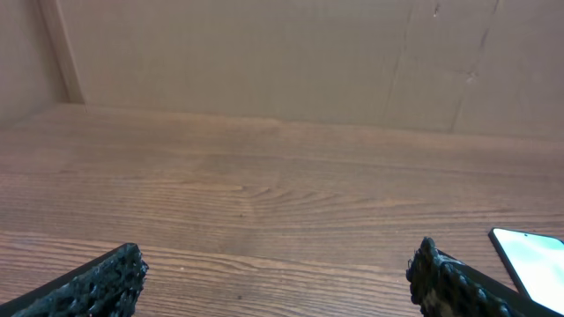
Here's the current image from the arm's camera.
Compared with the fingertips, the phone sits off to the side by 274 mm to the right.
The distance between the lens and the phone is 311 mm.
